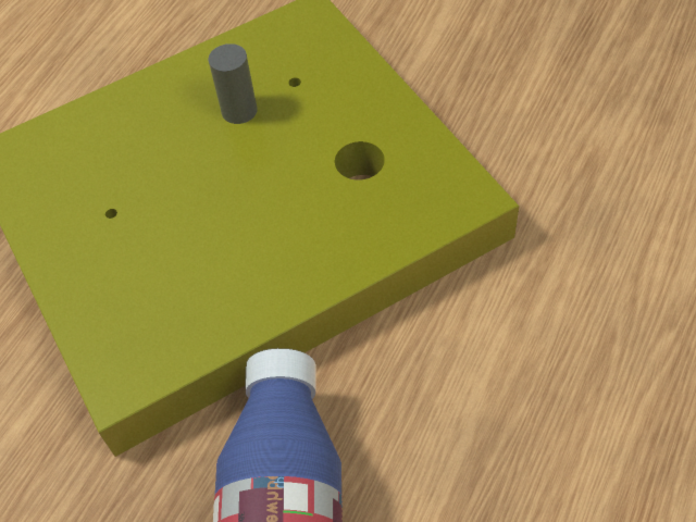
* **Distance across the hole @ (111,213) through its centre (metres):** 0.006
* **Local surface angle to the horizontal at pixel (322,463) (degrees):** 50
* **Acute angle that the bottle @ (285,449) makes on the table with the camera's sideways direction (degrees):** 89
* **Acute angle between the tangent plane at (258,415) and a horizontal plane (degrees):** 30
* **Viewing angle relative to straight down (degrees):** 34
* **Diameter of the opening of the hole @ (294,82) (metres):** 0.007
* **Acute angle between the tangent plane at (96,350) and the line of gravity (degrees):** 90
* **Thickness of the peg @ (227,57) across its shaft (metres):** 0.019
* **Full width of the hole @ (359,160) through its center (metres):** 0.025
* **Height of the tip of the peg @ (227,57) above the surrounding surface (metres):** 0.038
